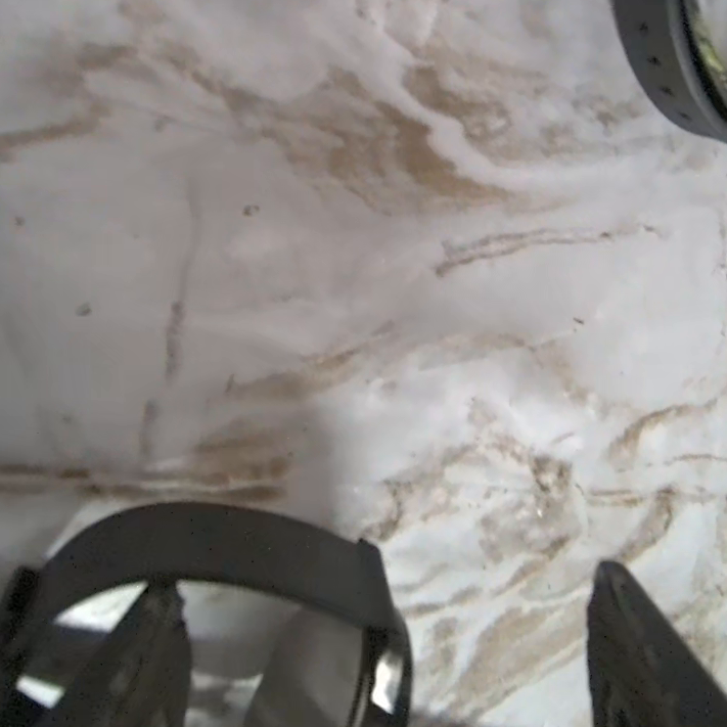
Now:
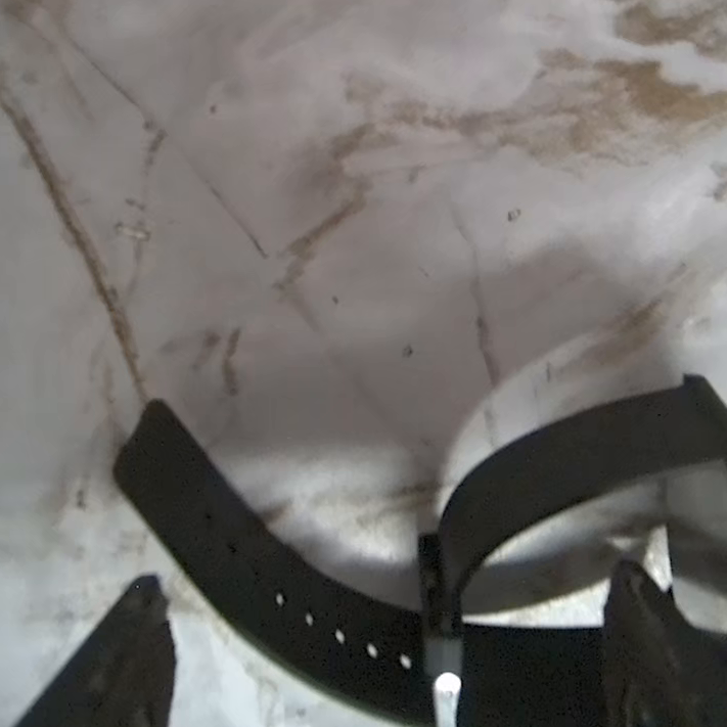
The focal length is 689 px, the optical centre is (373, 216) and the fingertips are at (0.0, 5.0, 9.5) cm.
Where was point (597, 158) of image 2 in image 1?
[348, 191]
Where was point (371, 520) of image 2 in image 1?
out of view
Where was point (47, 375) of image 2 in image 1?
out of view
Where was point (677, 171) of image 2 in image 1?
[413, 233]
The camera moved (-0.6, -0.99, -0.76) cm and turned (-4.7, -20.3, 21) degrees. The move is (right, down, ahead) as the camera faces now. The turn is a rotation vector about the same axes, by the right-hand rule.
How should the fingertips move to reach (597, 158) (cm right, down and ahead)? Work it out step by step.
In image 1: (348, 191)
Lens distortion: small
Without the rotation = (348, 191) rotated by (4.7, 20.3, -21) degrees = (576, 97)
Parallax in y = 97 - 158 = -61 px
Pixels from centre = 97 - 216 = -119 px
Depth = (focal length × move down - pixels from centre × move ahead) / parallax = (689 × (-0.99) - (-119) × (-0.76)) / (-61) = (-682.11 - 90.44) / (-61) = -772.55 / (-61) = 12.7 cm
Right of the camera = (x - centre x) × depth / focal length = (597 - 373) × 12.7 / 689 = 4.1 cm
Down from the camera = (y - centre y) × depth / focal length = (158 - 216) × 12.7 / 689 = -1.1 cm
Offset = (right, down, depth) - fingertips = (4.1, -1.1, 12.7) - (0.0, 5.0, 9.5) = (4.1, -6.1, 3.2) cm
Between the fingers? no
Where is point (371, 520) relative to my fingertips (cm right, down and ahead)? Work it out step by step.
In image 1: out of view, so can't triangulate
Estimated depth ≈ 12.3 cm
Right of the camera ≈ 0.0 cm
Down from the camera ≈ 5.1 cm
Offset = (right, down, depth) - fingertips = (0.0, 5.1, 12.3) - (0.0, 5.0, 9.5) = (0.0, 0.1, 2.8) cm
Between the fingers? no
